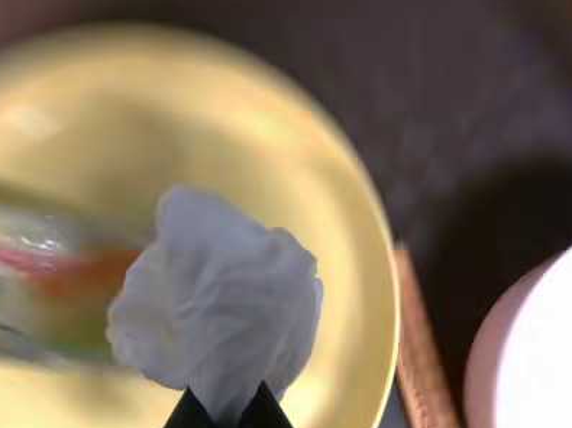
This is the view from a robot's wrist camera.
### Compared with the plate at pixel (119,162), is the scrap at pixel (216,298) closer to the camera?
Yes

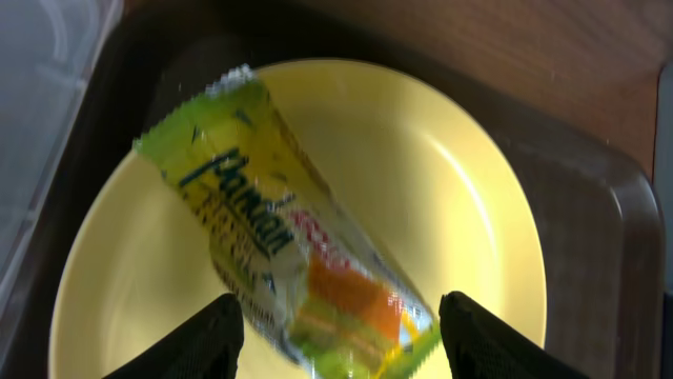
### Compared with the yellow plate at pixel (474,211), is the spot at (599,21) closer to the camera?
No

